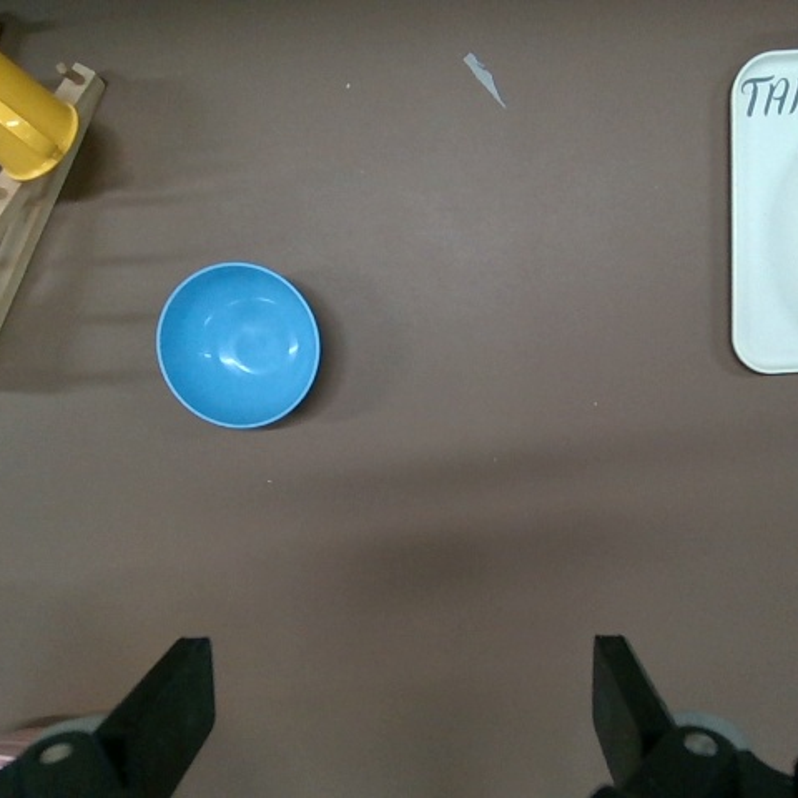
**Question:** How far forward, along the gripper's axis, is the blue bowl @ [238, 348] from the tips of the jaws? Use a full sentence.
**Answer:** Counting only the direction the gripper points, the blue bowl @ [238, 348] is ahead of the jaw tips by 405mm.

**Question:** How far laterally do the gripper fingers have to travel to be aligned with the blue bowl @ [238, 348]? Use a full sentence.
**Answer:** Lining my fingers up with the blue bowl @ [238, 348] takes a sideways move of 171mm left.

